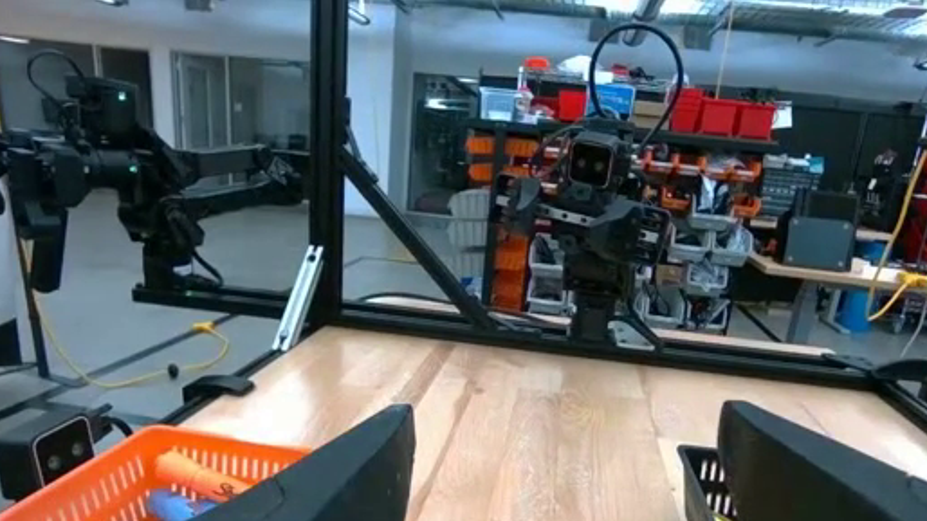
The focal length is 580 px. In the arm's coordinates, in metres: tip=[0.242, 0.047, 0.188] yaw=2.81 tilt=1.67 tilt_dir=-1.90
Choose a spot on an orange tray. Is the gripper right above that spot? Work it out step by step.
Orange tray: pixel (96, 500)
Where the gripper would land: below the picture
Offset right in the picture ~ -0.231 m
Offset up in the picture ~ 0.189 m
Picture right, in the arm's axes = (cos(yaw), sin(yaw)) = (cos(2.81), sin(2.81)) = (-0.946, 0.326)
Picture up, in the arm's axes = (-sin(yaw), cos(yaw)) = (-0.326, -0.946)
Move = offset right * picture right + offset up * picture up = -0.231 * (-0.946, 0.326) + 0.189 * (-0.326, -0.946) = (0.157, -0.254) m
New position = tip + move = (0.242, 0.047) + (0.157, -0.254) = (0.399, -0.207) m
Length of the move = sqrt(0.157**2 + (-0.254)**2) = 0.299 m
Lined up (within 0.02 m)? 0.299 >= 0.02, so no
